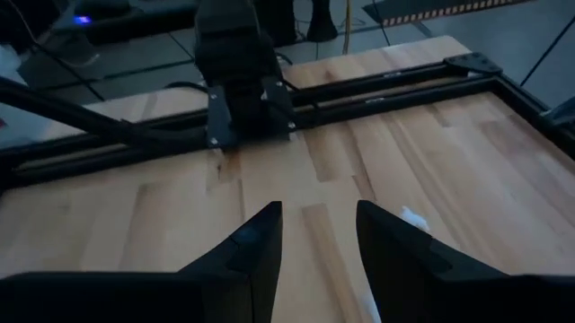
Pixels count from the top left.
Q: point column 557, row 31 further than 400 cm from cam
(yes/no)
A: No.
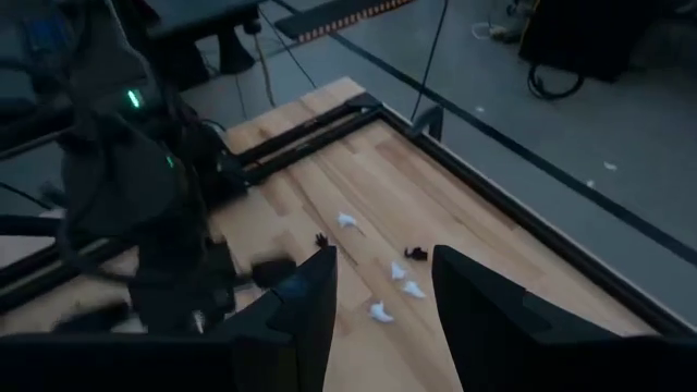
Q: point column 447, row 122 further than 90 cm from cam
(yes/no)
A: Yes.
